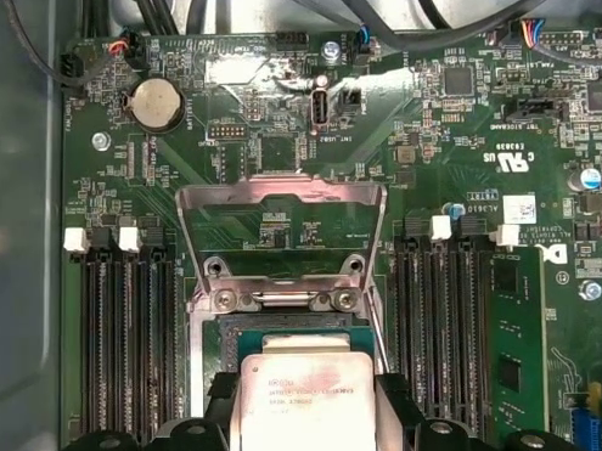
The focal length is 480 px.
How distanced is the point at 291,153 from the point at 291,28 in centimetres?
5.9

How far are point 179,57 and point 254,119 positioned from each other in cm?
4.1

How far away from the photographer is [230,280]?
0.189 m

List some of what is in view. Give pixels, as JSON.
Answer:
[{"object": "cpu cover", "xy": [282, 193]}]

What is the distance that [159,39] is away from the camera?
0.637 ft

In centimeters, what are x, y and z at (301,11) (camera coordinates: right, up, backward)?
(0.0, 9.4, -20.8)

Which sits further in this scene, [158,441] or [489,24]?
[489,24]

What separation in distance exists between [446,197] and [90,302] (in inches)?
5.82

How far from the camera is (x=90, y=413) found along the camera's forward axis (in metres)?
0.188

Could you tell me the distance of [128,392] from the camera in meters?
0.189

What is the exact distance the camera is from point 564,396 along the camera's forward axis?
0.640 ft

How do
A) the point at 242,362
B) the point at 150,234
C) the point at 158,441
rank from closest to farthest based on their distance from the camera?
the point at 158,441
the point at 242,362
the point at 150,234

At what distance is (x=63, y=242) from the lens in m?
0.188

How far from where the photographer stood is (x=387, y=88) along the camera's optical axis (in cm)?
19.6

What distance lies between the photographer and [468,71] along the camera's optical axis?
19.7cm

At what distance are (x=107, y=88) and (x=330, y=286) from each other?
0.121 m

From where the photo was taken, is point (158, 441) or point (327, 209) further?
point (327, 209)

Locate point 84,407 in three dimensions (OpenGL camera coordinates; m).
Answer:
(-0.085, -0.072, -0.188)
